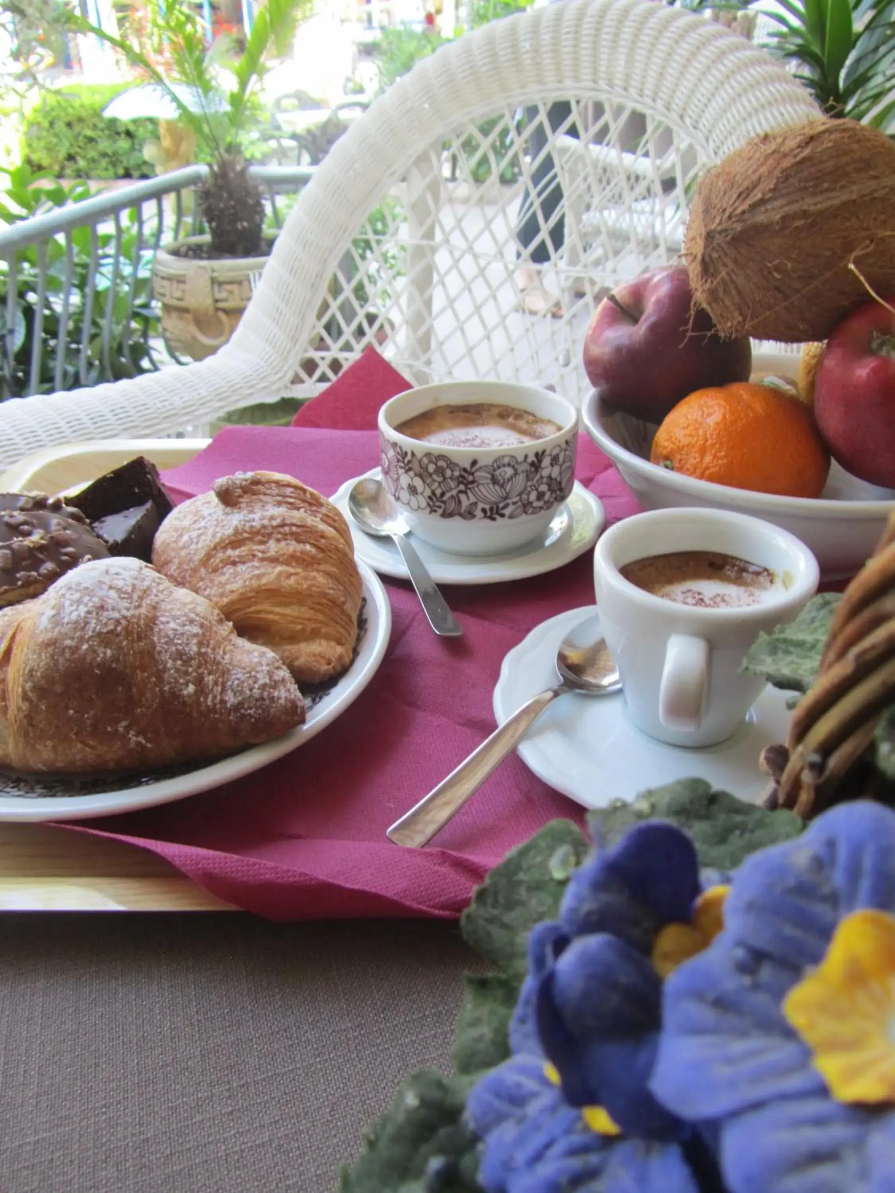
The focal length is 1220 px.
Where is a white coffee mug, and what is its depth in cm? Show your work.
Position in the image: (692, 637)
Opposite edges: (659, 740), (726, 511)
Apparent span = sqrt((726 - 659)**2 + (740 - 511)**2) = 239 px
Actual span ~ 8.1 cm
Depth = focal length * actual span / apparent span = 1220 * 8.1 / 239 = 41.3 cm
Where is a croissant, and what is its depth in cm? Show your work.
Position in the image: (270, 568)
Opposite edges: (191, 499), (353, 647)
Apparent span = sqrt((353 - 191)**2 + (647 - 499)**2) = 219 px
Actual span ~ 8.7 cm
Depth = focal length * actual span / apparent span = 1220 * 8.7 / 219 = 48.5 cm
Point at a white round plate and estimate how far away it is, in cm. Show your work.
Position in the image: (613, 743)
Opposite edges: (494, 698), (766, 779)
Apparent span = sqrt((766 - 494)**2 + (779 - 698)**2) = 284 px
Actual span ~ 9.9 cm
Depth = focal length * actual span / apparent span = 1220 * 9.9 / 284 = 42.5 cm
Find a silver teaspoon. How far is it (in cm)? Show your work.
Position in the image: (493, 750)
Opposite edges: (395, 844), (605, 643)
Apparent span = sqrt((605 - 395)**2 + (844 - 643)**2) = 291 px
Actual span ~ 10.1 cm
Depth = focal length * actual span / apparent span = 1220 * 10.1 / 291 = 42.3 cm
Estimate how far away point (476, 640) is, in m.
0.51
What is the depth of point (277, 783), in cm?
42.6
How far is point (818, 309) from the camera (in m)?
0.52
